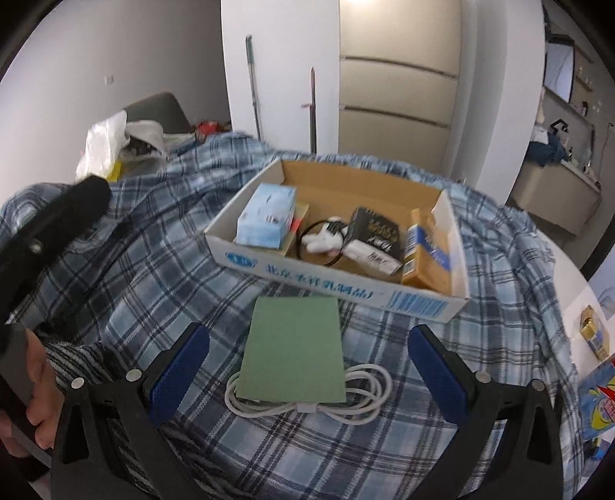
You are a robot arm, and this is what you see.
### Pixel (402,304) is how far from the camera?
About 7.2 inches.

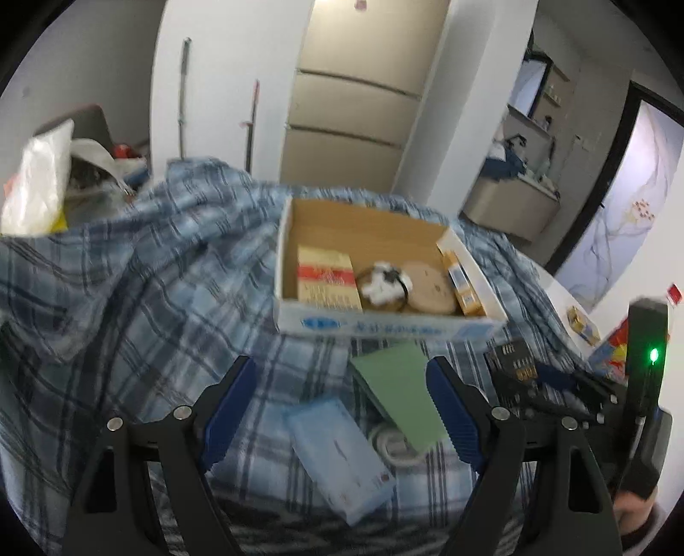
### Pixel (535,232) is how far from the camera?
About 59.3 inches.

